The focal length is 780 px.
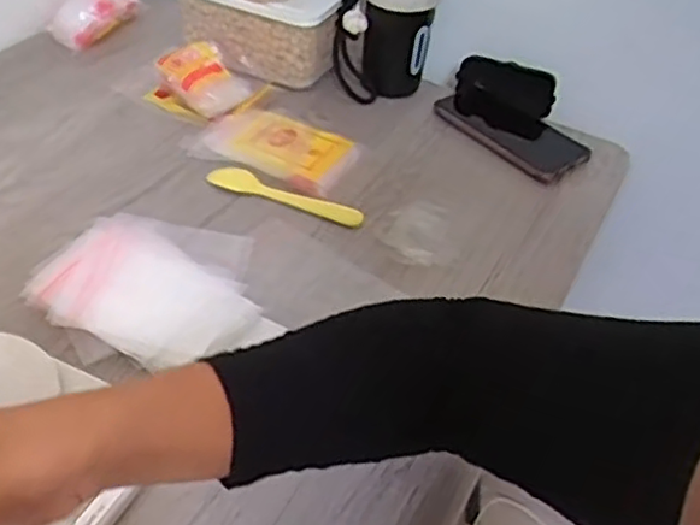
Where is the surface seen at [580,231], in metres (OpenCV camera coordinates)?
(0.222, -0.030, 0.762)

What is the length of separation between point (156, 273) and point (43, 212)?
161 mm

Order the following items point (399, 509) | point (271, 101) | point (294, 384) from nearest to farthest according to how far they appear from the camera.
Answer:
point (294, 384)
point (399, 509)
point (271, 101)

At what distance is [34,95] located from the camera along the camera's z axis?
0.83 m

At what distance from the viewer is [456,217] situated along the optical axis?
2.405ft

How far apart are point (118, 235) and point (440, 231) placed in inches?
11.04

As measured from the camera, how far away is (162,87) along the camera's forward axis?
0.85 metres

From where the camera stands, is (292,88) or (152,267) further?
(292,88)

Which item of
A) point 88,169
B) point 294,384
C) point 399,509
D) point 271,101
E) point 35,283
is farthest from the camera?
point 271,101

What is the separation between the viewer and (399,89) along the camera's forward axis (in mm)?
925

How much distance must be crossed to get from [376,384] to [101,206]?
1.255 ft

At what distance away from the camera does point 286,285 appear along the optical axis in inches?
25.49

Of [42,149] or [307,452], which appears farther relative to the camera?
[42,149]

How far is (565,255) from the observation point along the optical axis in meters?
0.74

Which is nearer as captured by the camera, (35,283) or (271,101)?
(35,283)

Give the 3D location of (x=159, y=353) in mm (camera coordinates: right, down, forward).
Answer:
(-138, 66, 561)

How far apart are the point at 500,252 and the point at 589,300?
262 mm

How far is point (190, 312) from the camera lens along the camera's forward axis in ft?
1.93

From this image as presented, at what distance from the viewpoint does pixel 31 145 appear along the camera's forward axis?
77.1cm

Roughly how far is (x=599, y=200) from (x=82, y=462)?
606mm

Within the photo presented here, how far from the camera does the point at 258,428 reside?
423 mm

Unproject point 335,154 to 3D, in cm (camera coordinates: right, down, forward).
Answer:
(-1.5, -10.8, 77.9)

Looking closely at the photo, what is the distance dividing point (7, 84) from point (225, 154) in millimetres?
278
